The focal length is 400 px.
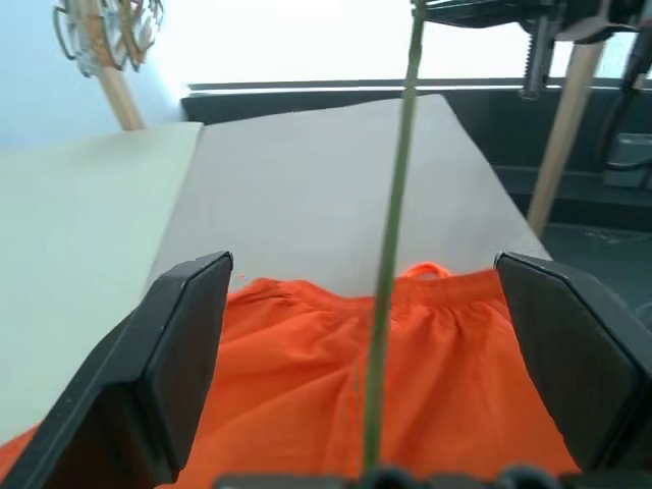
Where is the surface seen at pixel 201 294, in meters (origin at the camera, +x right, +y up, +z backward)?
(-0.025, -0.010, -0.080)

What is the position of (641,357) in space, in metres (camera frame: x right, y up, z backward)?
(0.048, -0.018, -0.060)

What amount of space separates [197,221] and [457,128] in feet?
1.11

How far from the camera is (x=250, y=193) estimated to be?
0.48 meters

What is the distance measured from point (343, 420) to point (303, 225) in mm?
233

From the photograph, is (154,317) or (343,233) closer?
(154,317)

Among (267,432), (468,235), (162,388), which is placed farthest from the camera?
(468,235)

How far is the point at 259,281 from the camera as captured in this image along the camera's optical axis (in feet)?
1.04

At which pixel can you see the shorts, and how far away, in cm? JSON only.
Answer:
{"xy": [409, 376], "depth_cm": 24.6}

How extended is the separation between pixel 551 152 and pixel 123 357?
767 mm

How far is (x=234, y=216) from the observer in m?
0.45

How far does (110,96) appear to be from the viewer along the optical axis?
76.9 centimetres

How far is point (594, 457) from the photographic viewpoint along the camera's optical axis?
0.220 feet

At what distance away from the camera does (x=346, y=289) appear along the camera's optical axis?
1.148ft

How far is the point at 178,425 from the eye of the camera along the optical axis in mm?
68

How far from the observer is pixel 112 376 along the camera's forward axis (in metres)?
0.06

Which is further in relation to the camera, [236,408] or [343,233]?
[343,233]

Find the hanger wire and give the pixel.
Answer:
[393,205]

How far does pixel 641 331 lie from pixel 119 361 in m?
0.08
